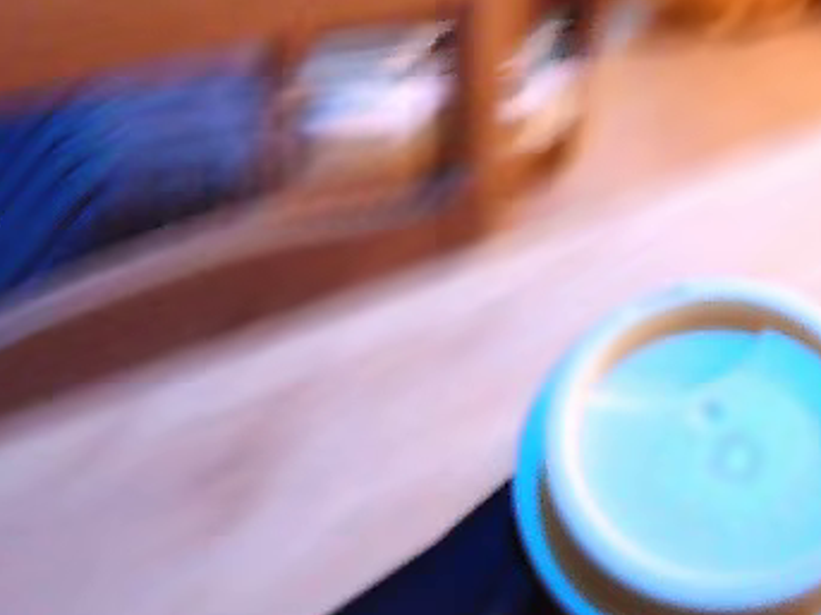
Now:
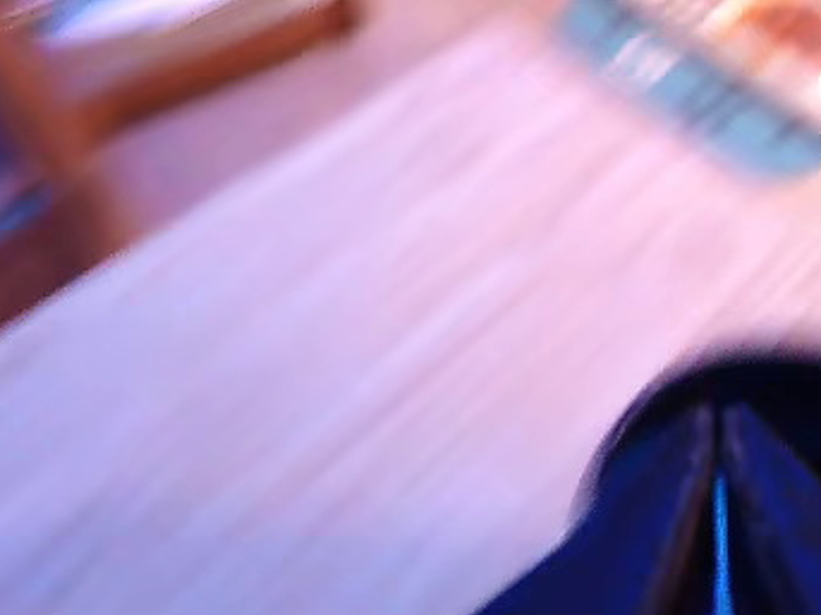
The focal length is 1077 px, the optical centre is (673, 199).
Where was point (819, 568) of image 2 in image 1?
on the gripper
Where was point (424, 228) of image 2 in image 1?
out of view
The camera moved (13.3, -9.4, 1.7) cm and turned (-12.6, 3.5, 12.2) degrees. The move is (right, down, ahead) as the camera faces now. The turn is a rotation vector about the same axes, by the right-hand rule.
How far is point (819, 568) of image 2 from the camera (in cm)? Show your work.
In image 1: it moves with the camera, so can't triangulate
Depth: about 8.7 cm
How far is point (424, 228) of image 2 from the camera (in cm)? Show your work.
In image 1: out of view, so can't triangulate
Depth: about 33.3 cm
